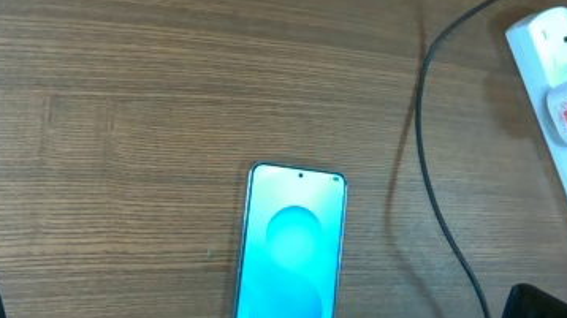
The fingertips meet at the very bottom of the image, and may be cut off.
**Question:** Work out how far left or right the phone at (295, 204) is from the claw.
A) left by 2.4 centimeters
B) right by 2.4 centimeters
**Answer:** B)

**Question:** Would the hand remain short of the phone at (295, 204) following a 46 centimeters forward move along its axis?
A) No
B) Yes
**Answer:** A)

